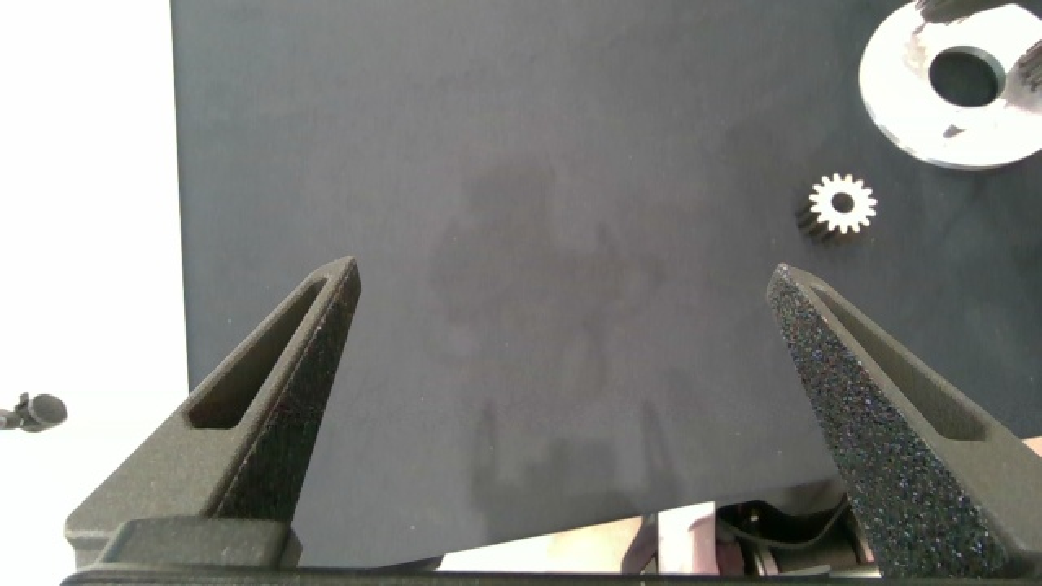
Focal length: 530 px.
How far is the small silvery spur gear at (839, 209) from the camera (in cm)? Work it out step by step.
Real size ≈ 4.0 cm
Edges: (812, 194), (867, 225)
Apparent size = √((867 − 812)² + (225 − 194)²) = 63 px
Distance from the camera = focal length × real size / apparent size = 530 × 4.0 / 63 = 33.7 cm
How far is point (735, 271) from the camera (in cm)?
37.1
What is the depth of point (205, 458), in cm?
7.1
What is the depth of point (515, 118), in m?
0.41
